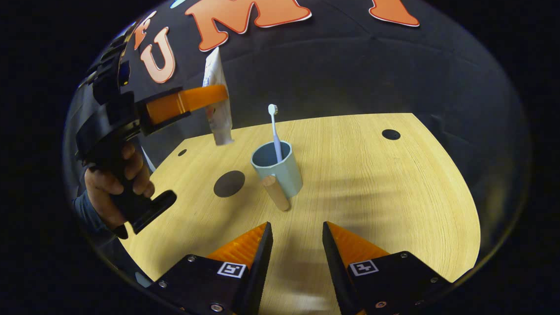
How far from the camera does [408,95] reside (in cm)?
31.2

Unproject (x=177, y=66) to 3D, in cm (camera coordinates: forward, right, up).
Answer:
(40.2, -40.0, 38.6)

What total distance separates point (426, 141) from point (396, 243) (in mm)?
303

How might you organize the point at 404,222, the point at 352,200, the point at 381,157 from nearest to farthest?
the point at 404,222 < the point at 352,200 < the point at 381,157

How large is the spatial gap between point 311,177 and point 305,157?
0.242ft

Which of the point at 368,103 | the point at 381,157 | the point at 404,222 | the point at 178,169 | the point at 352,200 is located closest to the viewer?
the point at 404,222

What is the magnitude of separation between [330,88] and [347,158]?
23.8 cm

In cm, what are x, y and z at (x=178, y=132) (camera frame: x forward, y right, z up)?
(72.3, -55.9, 15.5)

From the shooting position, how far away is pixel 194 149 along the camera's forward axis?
617 millimetres

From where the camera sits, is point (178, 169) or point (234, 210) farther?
point (178, 169)

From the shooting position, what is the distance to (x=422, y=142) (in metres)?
0.269

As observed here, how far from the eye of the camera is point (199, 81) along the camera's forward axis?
0.456 meters

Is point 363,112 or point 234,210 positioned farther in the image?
point 363,112

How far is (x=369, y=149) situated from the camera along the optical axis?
0.320 metres

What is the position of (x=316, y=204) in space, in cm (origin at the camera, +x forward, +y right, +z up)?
(25.8, 6.2, -9.3)

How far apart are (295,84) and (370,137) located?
0.267m

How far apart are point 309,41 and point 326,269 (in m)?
0.527

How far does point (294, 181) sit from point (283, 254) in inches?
5.65

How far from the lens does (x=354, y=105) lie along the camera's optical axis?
1.373 ft

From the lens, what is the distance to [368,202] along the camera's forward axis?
223 millimetres

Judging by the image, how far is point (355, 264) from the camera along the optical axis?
0.063m

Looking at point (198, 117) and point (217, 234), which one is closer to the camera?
point (217, 234)

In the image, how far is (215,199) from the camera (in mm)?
344
